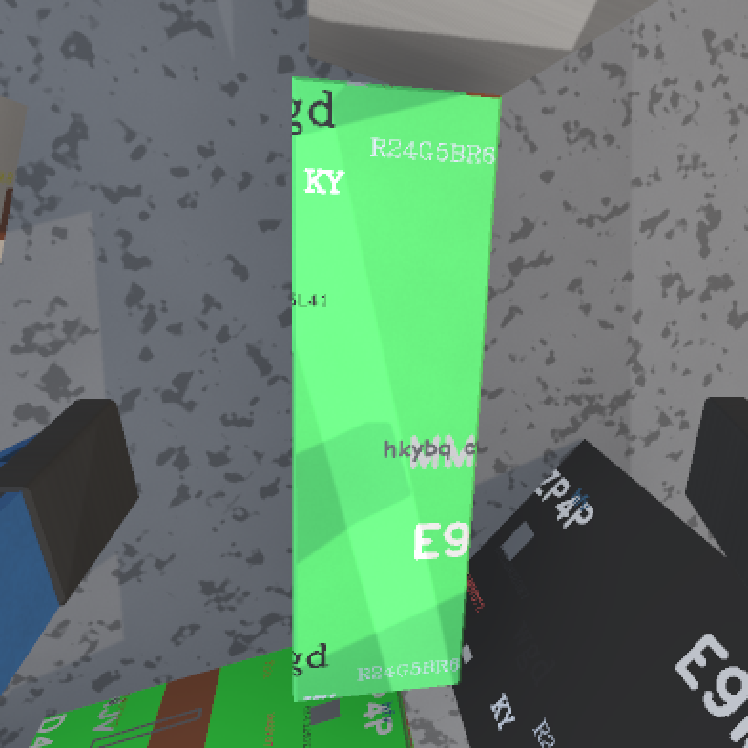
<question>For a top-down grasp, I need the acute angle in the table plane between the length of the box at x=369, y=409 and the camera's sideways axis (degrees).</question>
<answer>89</answer>
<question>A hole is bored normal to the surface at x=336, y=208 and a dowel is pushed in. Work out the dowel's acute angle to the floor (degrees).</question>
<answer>90</answer>
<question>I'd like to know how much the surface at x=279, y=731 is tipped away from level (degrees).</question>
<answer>90</answer>
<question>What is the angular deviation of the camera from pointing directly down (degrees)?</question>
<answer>17</answer>
